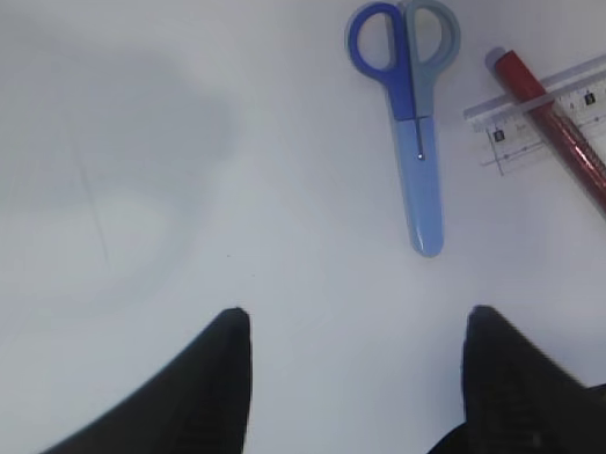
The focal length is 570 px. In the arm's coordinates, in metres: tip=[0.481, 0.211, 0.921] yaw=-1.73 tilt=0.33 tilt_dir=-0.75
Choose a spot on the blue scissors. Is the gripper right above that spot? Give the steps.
Blue scissors: pixel (411, 111)
Spot straight below the gripper: (293, 232)
Error right in the picture ≈ 0.055 m
Error up in the picture ≈ 0.057 m
Picture right, in the arm's axes = (cos(yaw), sin(yaw)) = (cos(-1.73), sin(-1.73)) = (-0.159, -0.987)
Picture up, in the arm's axes = (-sin(yaw), cos(yaw)) = (0.987, -0.159)
Move = error right × picture right + error up × picture up = 0.055 × (-0.159, -0.987) + 0.057 × (0.987, -0.159) = (0.048, -0.063) m
Goal = tip + move = (0.481, 0.211) + (0.048, -0.063) = (0.529, 0.148) m
Distance to move = √(0.048² + (-0.063)²) = 0.079 m
Lined up (within 0.02 m)? 0.079 ≥ 0.02, so no
